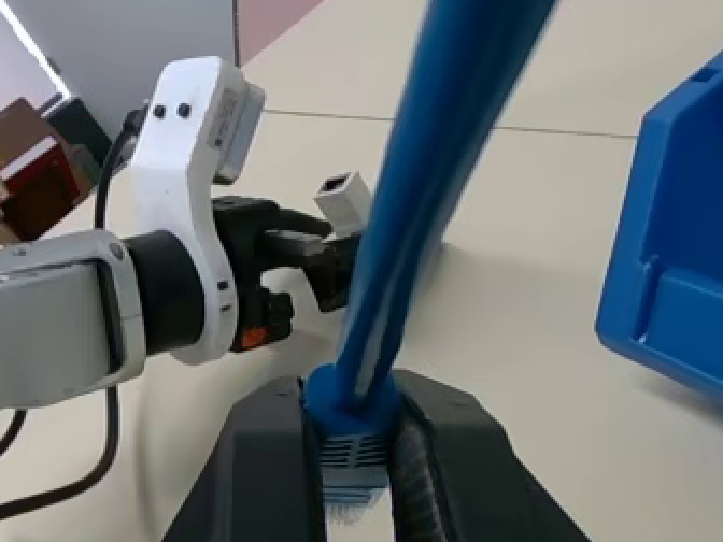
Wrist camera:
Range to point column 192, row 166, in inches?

12.2 in

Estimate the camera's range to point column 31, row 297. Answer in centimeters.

27.4 cm

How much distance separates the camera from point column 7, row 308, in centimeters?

26.8 cm

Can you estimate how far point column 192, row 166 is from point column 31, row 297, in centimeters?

7.7 cm

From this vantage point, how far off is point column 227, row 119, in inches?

12.6 in

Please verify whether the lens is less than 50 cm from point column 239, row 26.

No

